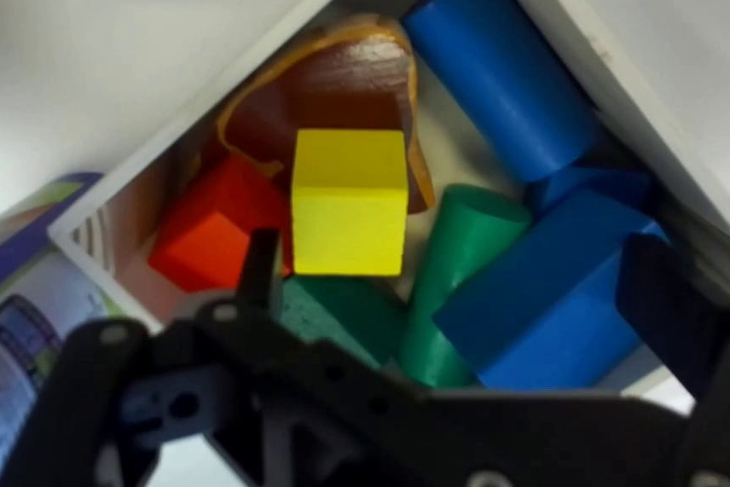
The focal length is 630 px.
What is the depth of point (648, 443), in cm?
8.6
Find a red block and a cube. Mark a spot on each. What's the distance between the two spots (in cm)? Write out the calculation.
Red block: pixel (220, 223), depth: about 17.0 cm
Cube: pixel (350, 201), depth: about 16.1 cm
Offset in the image plane: about 3.6 cm
Depth offset = 17.0 - 16.1 = 0.9 cm
Straight-line distance = sqrt(offset in the image plane^2 + depth offset^2) = sqrt(3.6^2 + 0.9^2) = 3.7 cm
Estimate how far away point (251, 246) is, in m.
0.15
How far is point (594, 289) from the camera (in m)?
0.17
